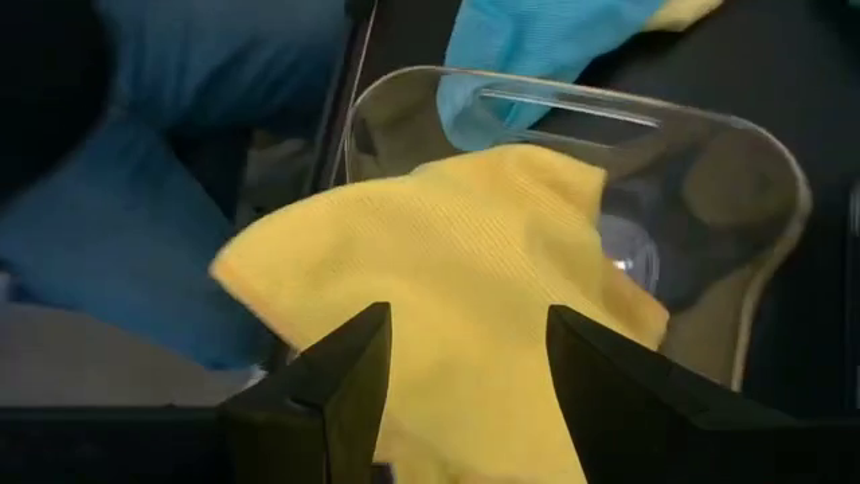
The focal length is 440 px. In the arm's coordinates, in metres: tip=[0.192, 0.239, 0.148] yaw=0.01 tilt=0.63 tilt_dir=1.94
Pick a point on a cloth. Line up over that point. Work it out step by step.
Cloth: at (500, 264)
Going straight down, the gripper lands at: (498, 327)
Offset right in the image ~ 0.002 m
Offset up in the image ~ 0.024 m
Image right, in the arm's axes = (cos(yaw), sin(yaw)) = (cos(0.01), sin(0.01)) = (1.000, 0.010)
Image up, in the arm's axes = (-sin(yaw), cos(yaw)) = (-0.010, 1.000)
Move = offset right * image right + offset up * image up = 0.002 * (1.000, 0.010) + 0.024 * (-0.010, 1.000) = (0.002, 0.024) m
New position = tip + move = (0.192, 0.239) + (0.002, 0.024) = (0.194, 0.263) m
Length of the move = sqrt(0.002**2 + 0.024**2) = 0.024 m
Lined up already (within 0.02 m)? 0.024 >= 0.02, so no
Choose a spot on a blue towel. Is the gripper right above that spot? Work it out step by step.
Blue towel: at (524, 38)
Going straight down, the gripper lands at: (498, 327)
Offset right in the image ~ 0.015 m
Offset up in the image ~ 0.164 m
Image right, in the arm's axes = (cos(yaw), sin(yaw)) = (cos(0.01), sin(0.01)) = (1.000, 0.010)
Image up, in the arm's axes = (-sin(yaw), cos(yaw)) = (-0.010, 1.000)
Move = offset right * image right + offset up * image up = 0.015 * (1.000, 0.010) + 0.164 * (-0.010, 1.000) = (0.013, 0.164) m
New position = tip + move = (0.192, 0.239) + (0.013, 0.164) = (0.205, 0.403) m
Length of the move = sqrt(0.013**2 + 0.164**2) = 0.165 m
Lined up (within 0.02 m)? 0.165 >= 0.02, so no
